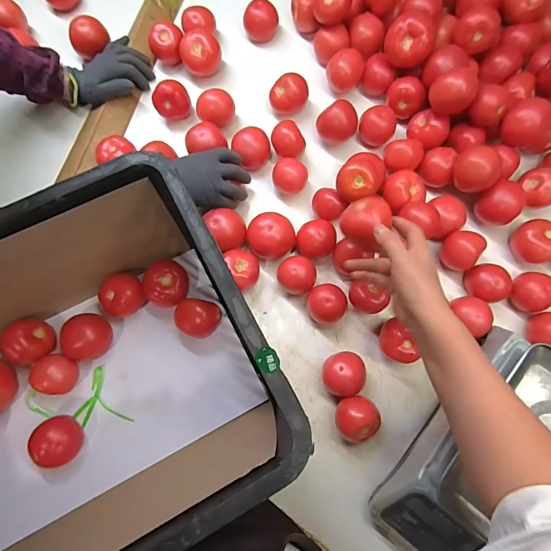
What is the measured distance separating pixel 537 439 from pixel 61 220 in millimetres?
500

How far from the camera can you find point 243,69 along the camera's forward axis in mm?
652

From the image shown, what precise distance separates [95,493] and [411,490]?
43.3 cm

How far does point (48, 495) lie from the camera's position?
47.0 cm

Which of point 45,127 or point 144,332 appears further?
point 45,127

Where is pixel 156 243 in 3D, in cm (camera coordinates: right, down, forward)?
(-18.2, -4.9, 51.7)

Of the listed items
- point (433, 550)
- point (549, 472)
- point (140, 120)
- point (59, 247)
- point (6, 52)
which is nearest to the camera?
point (549, 472)

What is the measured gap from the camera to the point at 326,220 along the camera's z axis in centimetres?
56.0

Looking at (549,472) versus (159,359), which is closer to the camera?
(549,472)

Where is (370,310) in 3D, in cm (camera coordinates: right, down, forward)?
(14.9, 5.5, 53.2)

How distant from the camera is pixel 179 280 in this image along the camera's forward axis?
52.1 centimetres

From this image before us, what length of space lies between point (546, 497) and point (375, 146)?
0.533m

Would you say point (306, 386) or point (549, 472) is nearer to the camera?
point (549, 472)

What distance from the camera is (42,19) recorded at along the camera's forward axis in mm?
688

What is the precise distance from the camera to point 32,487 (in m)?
0.474

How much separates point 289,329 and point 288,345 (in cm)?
2.6

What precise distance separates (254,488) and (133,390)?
0.316m

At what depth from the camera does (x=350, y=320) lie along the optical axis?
565 mm

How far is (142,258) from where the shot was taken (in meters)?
0.531

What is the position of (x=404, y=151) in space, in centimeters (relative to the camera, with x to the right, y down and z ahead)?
(21.1, -20.2, 55.2)

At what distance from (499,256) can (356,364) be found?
0.325m

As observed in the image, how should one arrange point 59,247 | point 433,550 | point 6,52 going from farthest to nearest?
1. point 6,52
2. point 433,550
3. point 59,247

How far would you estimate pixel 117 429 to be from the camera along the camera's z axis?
0.502 metres
